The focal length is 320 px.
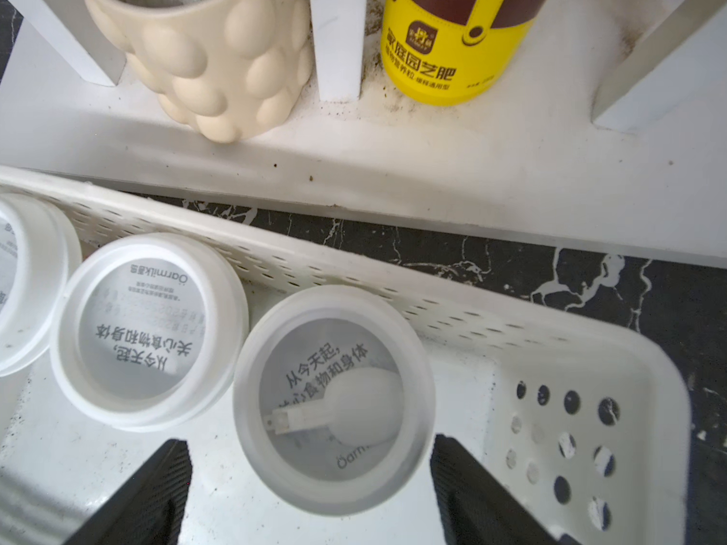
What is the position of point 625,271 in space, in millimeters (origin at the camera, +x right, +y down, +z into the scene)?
(144, -1, 208)

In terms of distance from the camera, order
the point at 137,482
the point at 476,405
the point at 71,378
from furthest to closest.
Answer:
the point at 476,405 > the point at 71,378 > the point at 137,482

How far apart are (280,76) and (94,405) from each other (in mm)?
157

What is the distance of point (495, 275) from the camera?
0.662 ft

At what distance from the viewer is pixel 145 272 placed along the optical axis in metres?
0.115

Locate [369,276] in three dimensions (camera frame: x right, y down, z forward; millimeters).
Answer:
(1, 1, 116)

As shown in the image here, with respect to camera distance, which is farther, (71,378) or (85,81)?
(85,81)

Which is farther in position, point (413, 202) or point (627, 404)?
point (413, 202)

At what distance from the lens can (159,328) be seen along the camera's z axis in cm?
11.3

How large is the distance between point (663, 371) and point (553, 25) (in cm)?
19.6

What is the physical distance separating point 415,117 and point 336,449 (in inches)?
6.80

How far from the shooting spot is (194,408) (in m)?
0.109

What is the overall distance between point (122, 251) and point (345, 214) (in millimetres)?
118

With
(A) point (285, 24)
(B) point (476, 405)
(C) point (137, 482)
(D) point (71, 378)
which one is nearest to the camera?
(C) point (137, 482)

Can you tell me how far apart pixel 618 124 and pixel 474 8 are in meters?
0.113

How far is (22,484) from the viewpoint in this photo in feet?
0.511

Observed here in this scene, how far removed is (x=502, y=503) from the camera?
74mm

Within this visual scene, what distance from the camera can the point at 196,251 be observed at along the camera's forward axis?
0.115 meters

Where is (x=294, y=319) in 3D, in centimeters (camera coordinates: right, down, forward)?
(-2.5, 1.6, 11.3)

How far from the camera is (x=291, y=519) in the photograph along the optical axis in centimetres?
16.7

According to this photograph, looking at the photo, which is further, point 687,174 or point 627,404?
point 687,174

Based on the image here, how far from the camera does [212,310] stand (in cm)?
11.0

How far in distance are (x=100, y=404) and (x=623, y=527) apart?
0.167m
